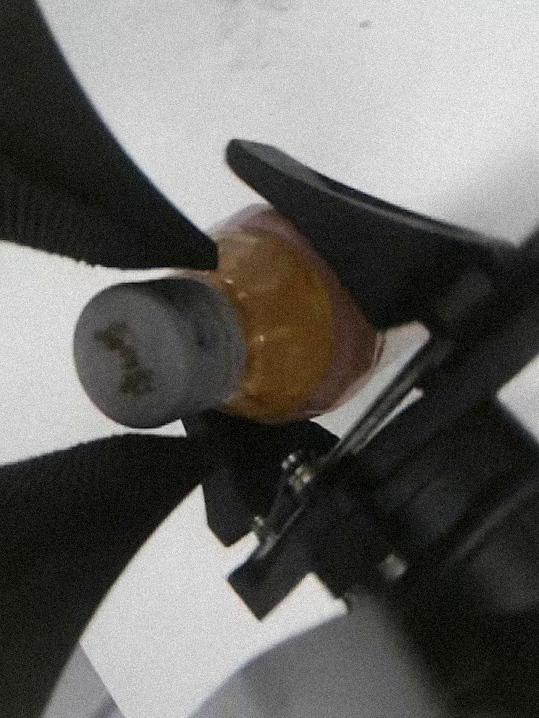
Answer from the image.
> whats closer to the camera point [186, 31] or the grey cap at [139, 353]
the grey cap at [139, 353]
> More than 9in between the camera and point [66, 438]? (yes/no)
yes
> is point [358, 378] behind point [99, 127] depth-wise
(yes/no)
yes
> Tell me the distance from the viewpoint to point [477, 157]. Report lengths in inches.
about 10.6in
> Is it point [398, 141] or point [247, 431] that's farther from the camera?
point [398, 141]
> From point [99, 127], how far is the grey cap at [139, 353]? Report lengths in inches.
about 1.6in
